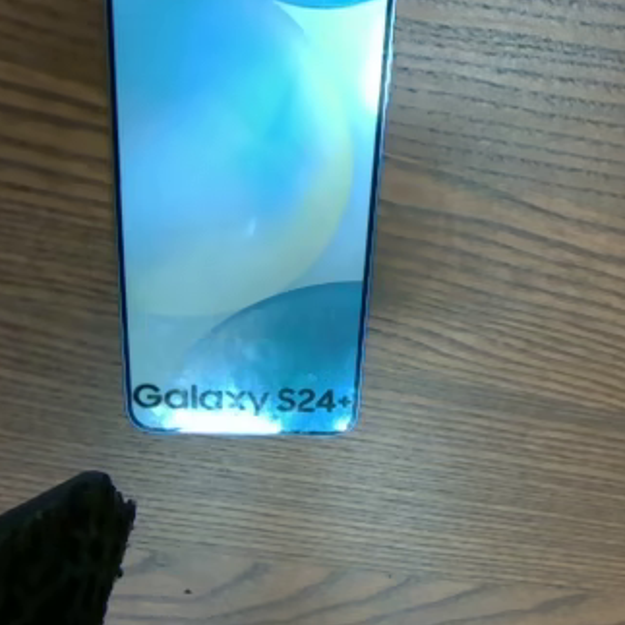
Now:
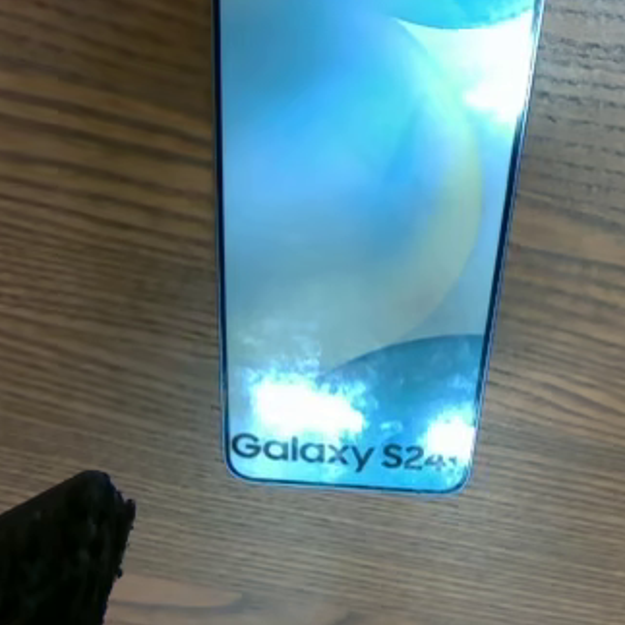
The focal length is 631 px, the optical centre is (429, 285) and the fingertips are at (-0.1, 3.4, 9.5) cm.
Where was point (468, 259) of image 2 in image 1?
[343, 214]
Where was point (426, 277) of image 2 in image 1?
[306, 231]
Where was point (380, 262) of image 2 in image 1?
[263, 217]
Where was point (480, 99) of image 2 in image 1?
[347, 73]
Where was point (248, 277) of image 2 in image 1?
[144, 232]
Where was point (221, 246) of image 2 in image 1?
[118, 204]
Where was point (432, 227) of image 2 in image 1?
[309, 187]
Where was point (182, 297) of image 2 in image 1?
[83, 256]
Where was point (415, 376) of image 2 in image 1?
[302, 322]
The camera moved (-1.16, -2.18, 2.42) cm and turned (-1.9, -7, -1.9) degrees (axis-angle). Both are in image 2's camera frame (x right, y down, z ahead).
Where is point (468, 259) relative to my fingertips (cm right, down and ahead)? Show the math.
In image 1: (343, 214)
Lens distortion: small
With the camera's turn undone = (343, 214) rotated by (1.9, 7, 1.9) degrees = (423, 192)
Disparity in y = 192 − 259 = -67 px
Pixels from centre = 192 − 285 = -93 px
Depth = (focal length × move down − pixels from centre × move ahead) ÷ disparity = (631 × (-2.18) − (-93) × 2.42) ÷ (-67) = (-1375.58 − (-225.06)) ÷ (-67) = -1150.52 ÷ (-67) = 17.2 cm
Right of the camera = (x − centre x) × depth ÷ focal length = (468 − 429) × 17.2 ÷ 631 = 1.1 cm
Down from the camera = (y − centre y) × depth ÷ focal length = (259 − 285) × 17.2 ÷ 631 = -0.7 cm
Offset = (right, down, depth) − fingertips = (1.1, -0.7, 17.2) − (-0.1, 3.4, 9.5) = (1.2, -4.1, 7.7) cm
Between the fingers? no
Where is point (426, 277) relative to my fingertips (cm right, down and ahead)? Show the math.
In image 1: (306, 231)
Lens distortion: small
With the camera's turn undone = (306, 231) rotated by (1.9, 7, 1.9) degrees = (386, 208)
Disparity in y = 208 − 277 = -69 px
Pixels from centre = 208 − 285 = -77 px
Depth = (focal length × move down − pixels from centre × move ahead) ÷ disparity = (631 × (-2.18) − (-77) × 2.42) ÷ (-69) = (-1375.58 − (-186.34)) ÷ (-69) = -1189.24 ÷ (-69) = 17.2 cm
Right of the camera = (x − centre x) × depth ÷ focal length = (426 − 429) × 17.2 ÷ 631 = -0.1 cm
Down from the camera = (y − centre y) × depth ÷ focal length = (277 − 285) × 17.2 ÷ 631 = -0.2 cm
Offset = (right, down, depth) − fingertips = (-0.1, -0.2, 17.2) − (-0.1, 3.4, 9.5) = (0.0, -3.6, 7.7) cm
Between the fingers? no
